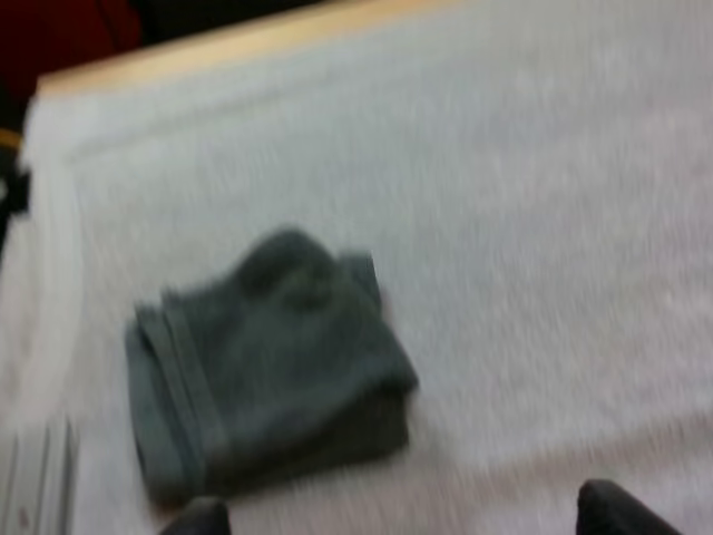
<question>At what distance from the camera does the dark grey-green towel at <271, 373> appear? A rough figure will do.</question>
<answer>About 0.36 metres</answer>
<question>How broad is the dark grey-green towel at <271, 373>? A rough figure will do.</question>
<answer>About 0.14 metres</answer>
